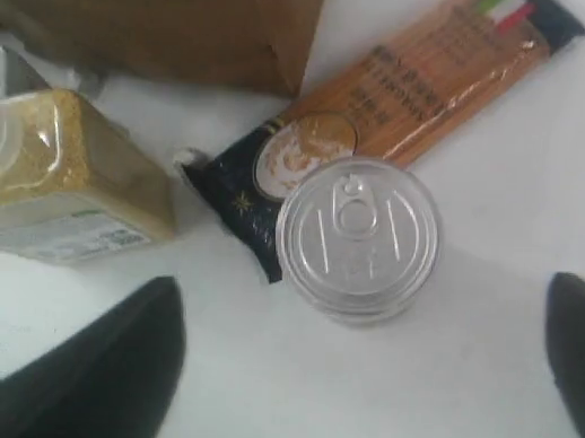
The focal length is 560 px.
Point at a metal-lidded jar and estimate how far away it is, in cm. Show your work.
Location: (357, 233)
Edge pixels: (310, 301), (406, 172)
Apparent size = √((406 - 310)² + (301 - 172)²) = 161 px
Real size ≈ 7.5 cm
Depth = focal length × real size / apparent size = 560 × 7.5 / 161 = 26.1 cm
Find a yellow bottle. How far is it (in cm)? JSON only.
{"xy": [67, 180], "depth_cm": 25.0}
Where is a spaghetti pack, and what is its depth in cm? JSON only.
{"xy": [417, 84], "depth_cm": 39.6}
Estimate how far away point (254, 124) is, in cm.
40.7
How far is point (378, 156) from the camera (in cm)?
37.5
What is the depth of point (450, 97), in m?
0.391
